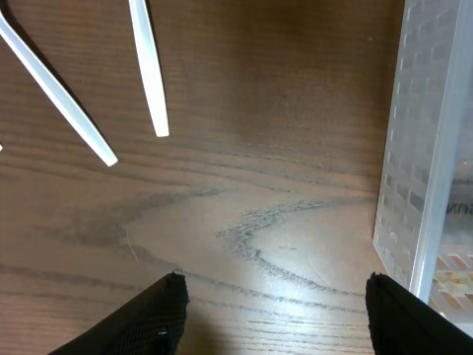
Query: How far is it, along the gripper's heading, from the fingertips to the spoon near (50, 84)? Reply in plain English.
Result: About 126 mm, forward only.
Query: How big is the sideways gap from the hand to the spoon near (50, 84), and which way? Reply in plain English.
Result: 134 mm left.
Query: Camera frame question: should the TCP go up or down to point at the spoon near (50, 84)? Reply in plain English.
Result: Looks like up.
